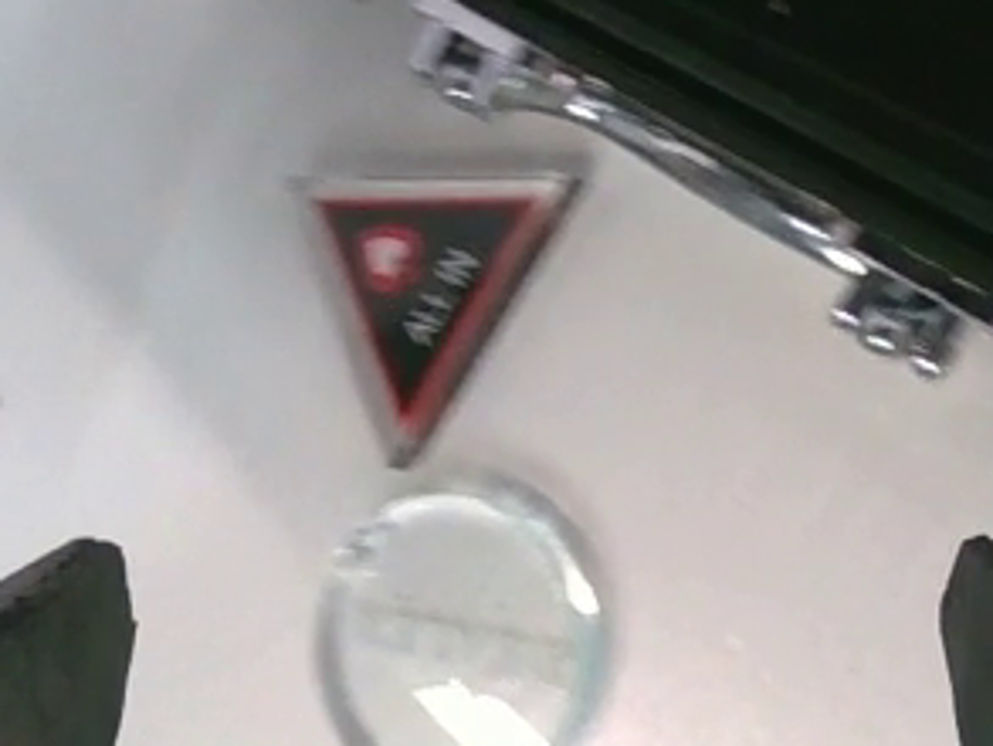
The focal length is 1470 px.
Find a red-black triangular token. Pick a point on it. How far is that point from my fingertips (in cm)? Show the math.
Where the fingertips would meet: pixel (537, 567), depth ≈ 14.9 cm
Red-black triangular token: pixel (428, 239), depth ≈ 30.4 cm
Ahead = object depth - fingertip depth = 30.4 - 14.9 = 15.5 cm
Right of the fingertips ≈ -2.4 cm
Down from the fingertips ≈ -5.0 cm
Straight-line distance = √(ahead² + right² + down²) = √(15.5² + (-2.4)² + (-5.0)²) = 16.5 cm
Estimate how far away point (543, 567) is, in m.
0.291
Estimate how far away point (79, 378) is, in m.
0.359
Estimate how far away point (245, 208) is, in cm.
33.6
